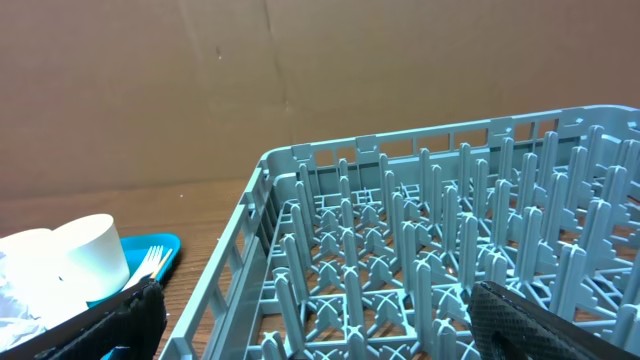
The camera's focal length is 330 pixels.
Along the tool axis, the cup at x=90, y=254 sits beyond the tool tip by 0.210 metres.
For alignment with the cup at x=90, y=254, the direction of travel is left.
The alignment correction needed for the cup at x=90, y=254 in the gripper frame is 0.248 metres to the left and 0.149 metres down.
